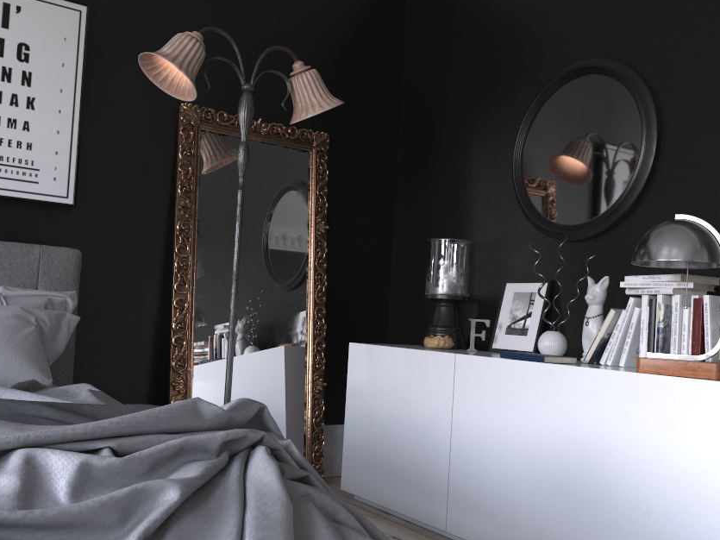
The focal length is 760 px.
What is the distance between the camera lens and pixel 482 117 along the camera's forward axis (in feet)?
15.0

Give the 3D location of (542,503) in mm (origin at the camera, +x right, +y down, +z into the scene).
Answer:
(747, 953, 3089)

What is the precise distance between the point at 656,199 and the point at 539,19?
1341 mm

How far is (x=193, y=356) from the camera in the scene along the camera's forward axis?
14.0 feet

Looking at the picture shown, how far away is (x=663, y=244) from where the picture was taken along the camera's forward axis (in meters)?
2.71

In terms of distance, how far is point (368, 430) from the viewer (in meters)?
4.15

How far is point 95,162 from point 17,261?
706 mm

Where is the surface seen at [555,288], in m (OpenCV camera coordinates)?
(1.02, 0.10, 3.99)

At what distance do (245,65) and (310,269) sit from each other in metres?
1.29

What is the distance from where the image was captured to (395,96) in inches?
207

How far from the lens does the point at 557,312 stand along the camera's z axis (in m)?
3.97

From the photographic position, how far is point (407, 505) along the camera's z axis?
3.81 metres

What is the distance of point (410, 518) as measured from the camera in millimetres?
3866

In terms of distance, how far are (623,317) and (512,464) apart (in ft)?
2.56

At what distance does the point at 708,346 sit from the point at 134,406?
209 cm

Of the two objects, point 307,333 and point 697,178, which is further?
point 307,333

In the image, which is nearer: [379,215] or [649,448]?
[649,448]

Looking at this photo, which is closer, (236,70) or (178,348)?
(236,70)

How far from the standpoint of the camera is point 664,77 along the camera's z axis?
357 cm

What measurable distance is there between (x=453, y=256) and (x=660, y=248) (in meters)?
1.71

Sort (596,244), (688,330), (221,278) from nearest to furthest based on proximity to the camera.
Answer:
(688,330) < (596,244) < (221,278)

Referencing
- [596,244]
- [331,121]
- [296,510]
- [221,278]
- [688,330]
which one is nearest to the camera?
[296,510]

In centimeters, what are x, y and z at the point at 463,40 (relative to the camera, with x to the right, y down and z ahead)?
(64, -143, 479)
